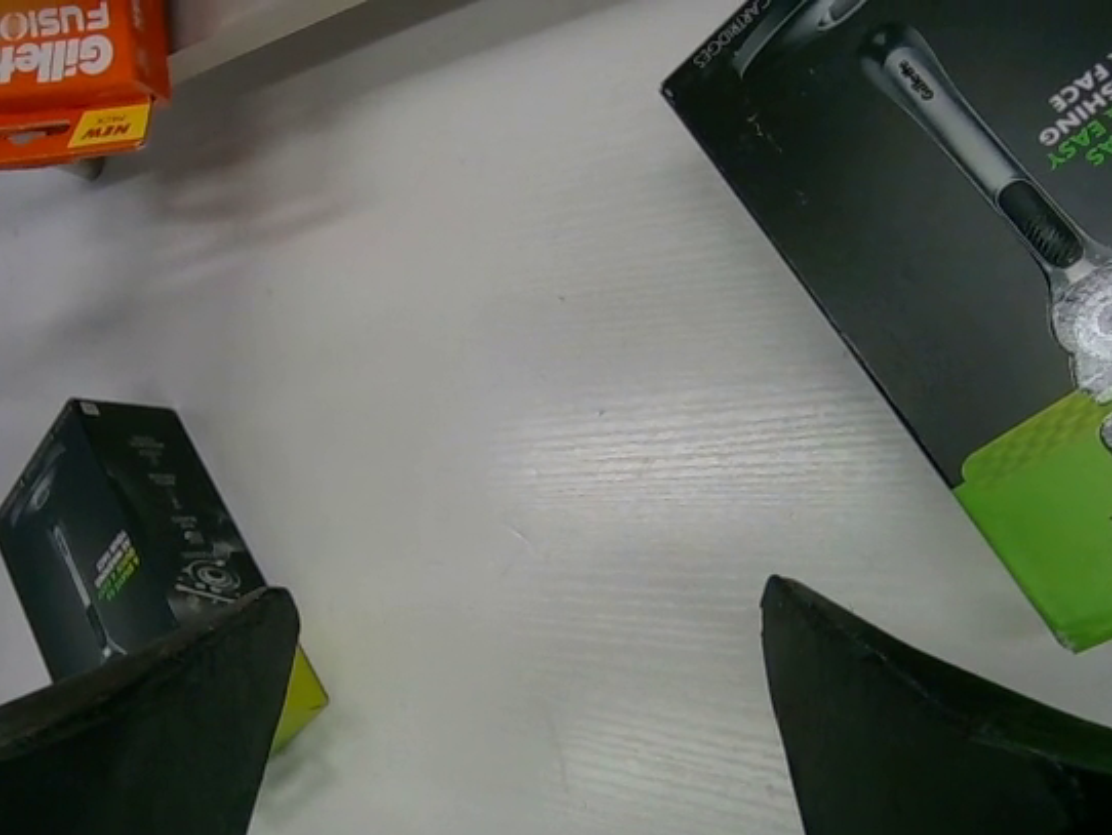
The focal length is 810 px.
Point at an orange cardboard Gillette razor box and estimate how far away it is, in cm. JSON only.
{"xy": [50, 83], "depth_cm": 29.2}
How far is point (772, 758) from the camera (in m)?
0.263
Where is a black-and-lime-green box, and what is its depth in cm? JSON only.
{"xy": [971, 173], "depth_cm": 18.7}
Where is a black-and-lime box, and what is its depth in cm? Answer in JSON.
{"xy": [120, 538], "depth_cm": 35.1}
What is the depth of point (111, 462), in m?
0.364
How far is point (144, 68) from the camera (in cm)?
29.6
